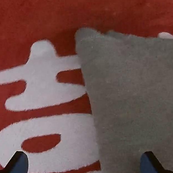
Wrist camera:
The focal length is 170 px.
From the spot at (134, 22), how far is the spot at (13, 127)?
(1) 37.3cm (2) 23.2cm
=> 2
The spot at (13, 127) or the spot at (134, 22), which one's closer?
(1) the spot at (134, 22) (2) the spot at (13, 127)
=> 2
Depth estimate for the spot at (142, 6), please.
(1) 9.8cm (2) 2.0cm (3) 4.4cm (4) 21.4cm
=> 4
How far into the scene is the spot at (6, 18), counting from the camera?
(1) 19.4cm (2) 32.3cm
=> 1
